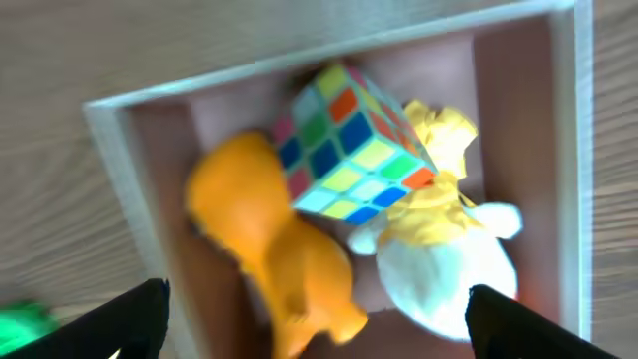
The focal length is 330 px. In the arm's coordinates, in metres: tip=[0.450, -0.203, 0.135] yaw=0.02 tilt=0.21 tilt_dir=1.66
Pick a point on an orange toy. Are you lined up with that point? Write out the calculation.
Orange toy: pixel (295, 263)
Spot straight below the gripper: (320, 213)
Offset right in the picture ≈ -0.014 m
Offset up in the picture ≈ -0.032 m
Picture right, in the arm's axes = (cos(yaw), sin(yaw)) = (cos(0.02), sin(0.02)) = (1.000, 0.020)
Picture up, in the arm's axes = (-sin(yaw), cos(yaw)) = (-0.020, 1.000)
Move = offset right · picture right + offset up · picture up = -0.014 · (1.000, 0.020) + (-0.032) · (-0.020, 1.000) = (-0.013, -0.032) m
Target = tip + move = (0.450, -0.203) + (-0.013, -0.032) = (0.437, -0.235) m
Length of the move = √((-0.013)² + (-0.032)²) = 0.035 m
Lined up (within 0.02 m)? 0.035 ≥ 0.02, so no
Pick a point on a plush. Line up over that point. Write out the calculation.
Plush: pixel (433, 242)
Spot straight below the gripper: (320, 213)
Offset right in the picture ≈ 0.060 m
Offset up in the picture ≈ -0.017 m
Picture right, in the arm's axes = (cos(yaw), sin(yaw)) = (cos(0.02), sin(0.02)) = (1.000, 0.020)
Picture up, in the arm's axes = (-sin(yaw), cos(yaw)) = (-0.020, 1.000)
Move = offset right · picture right + offset up · picture up = 0.060 · (1.000, 0.020) + (-0.017) · (-0.020, 1.000) = (0.060, -0.016) m
Target = tip + move = (0.450, -0.203) + (0.060, -0.016) = (0.510, -0.219) m
Length of the move = √(0.060² + (-0.016)²) = 0.062 m
Lined up to begin with (within 0.02 m)? 0.062 ≥ 0.02, so no
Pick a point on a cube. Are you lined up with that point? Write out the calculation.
Cube: pixel (353, 154)
Spot straight below the gripper: (320, 213)
Offset right in the picture ≈ 0.014 m
Offset up in the picture ≈ 0.034 m
Picture right, in the arm's axes = (cos(yaw), sin(yaw)) = (cos(0.02), sin(0.02)) = (1.000, 0.020)
Picture up, in the arm's axes = (-sin(yaw), cos(yaw)) = (-0.020, 1.000)
Move = offset right · picture right + offset up · picture up = 0.014 · (1.000, 0.020) + 0.034 · (-0.020, 1.000) = (0.013, 0.034) m
Target = tip + move = (0.450, -0.203) + (0.013, 0.034) = (0.463, -0.169) m
Length of the move = √(0.013² + 0.034²) = 0.036 m
Lined up (within 0.02 m)? 0.036 ≥ 0.02, so no
